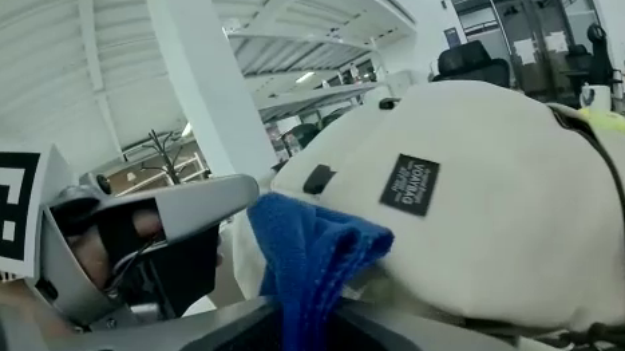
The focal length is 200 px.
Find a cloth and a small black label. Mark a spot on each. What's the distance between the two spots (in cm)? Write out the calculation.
Cloth: at (307, 253), depth ≈ 9.6 cm
Small black label: at (411, 182), depth ≈ 12.2 cm
Gap across the image ≈ 7.7 cm
Depth gap = 12.2 - 9.6 = 2.6 cm
Distance = √(gap across the image² + depth gap²) = √(7.7² + 2.6²) = 8.1 cm
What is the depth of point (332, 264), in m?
0.091
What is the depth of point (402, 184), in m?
0.123
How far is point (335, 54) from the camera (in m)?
1.747
